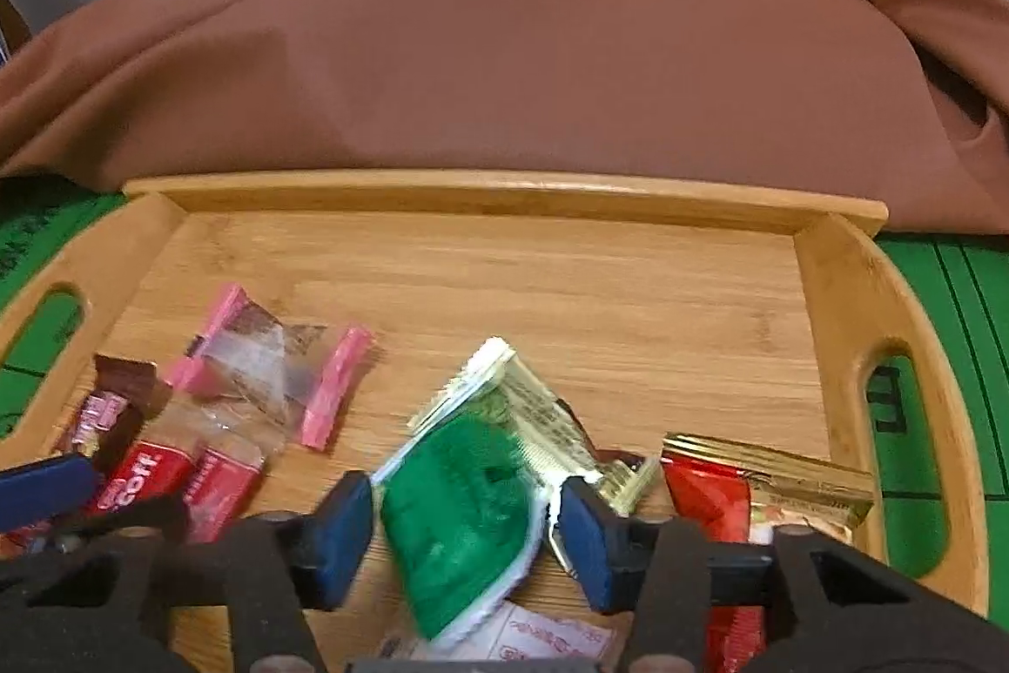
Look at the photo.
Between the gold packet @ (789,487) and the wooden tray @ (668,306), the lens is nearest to the gold packet.
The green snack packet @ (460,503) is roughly 0.04 meters across.
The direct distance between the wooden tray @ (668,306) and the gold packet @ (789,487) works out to 0.10 meters.
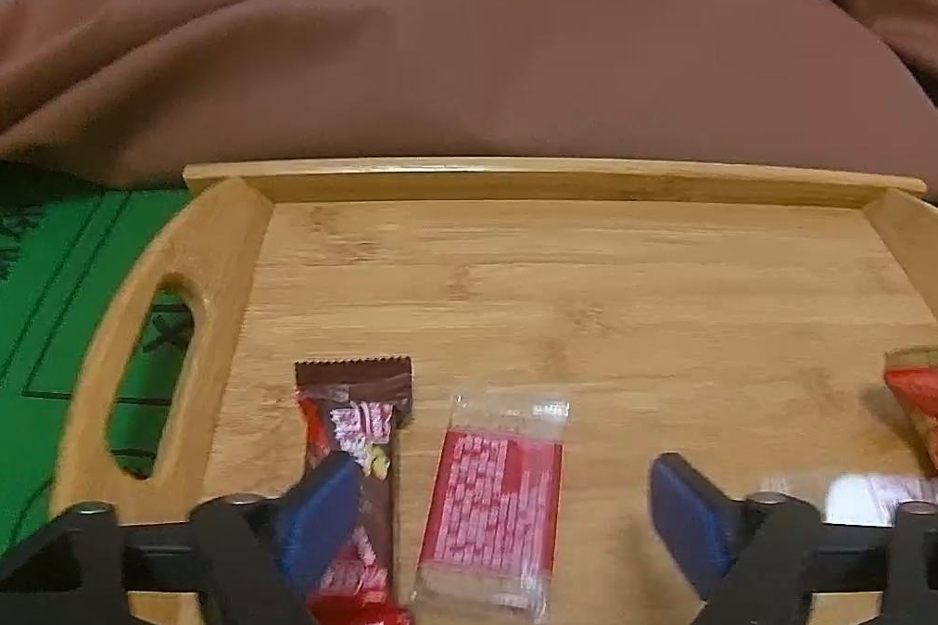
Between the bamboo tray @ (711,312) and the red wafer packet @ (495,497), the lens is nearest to the red wafer packet.
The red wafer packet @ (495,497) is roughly 0.04 meters across.
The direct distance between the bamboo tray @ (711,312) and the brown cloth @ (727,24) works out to 0.21 meters.
